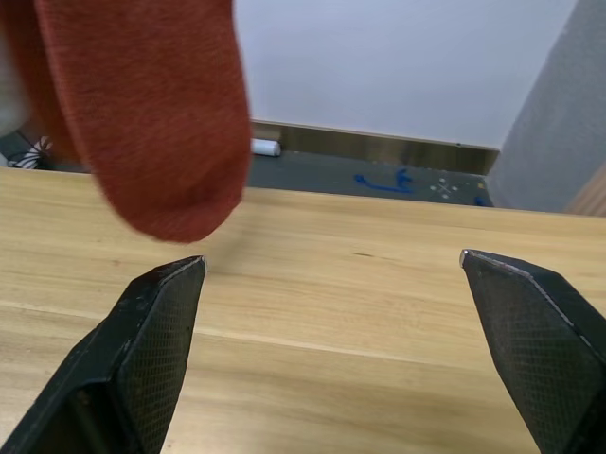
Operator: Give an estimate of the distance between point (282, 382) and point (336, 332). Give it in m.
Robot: about 0.041 m
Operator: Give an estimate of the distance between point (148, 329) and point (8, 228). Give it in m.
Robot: about 0.285 m
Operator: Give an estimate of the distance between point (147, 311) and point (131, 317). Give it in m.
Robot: about 0.003 m
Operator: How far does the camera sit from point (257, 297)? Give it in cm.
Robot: about 22.7 cm
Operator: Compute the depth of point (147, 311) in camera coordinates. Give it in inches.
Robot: about 2.7 in
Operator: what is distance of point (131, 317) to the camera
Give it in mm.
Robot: about 67 mm
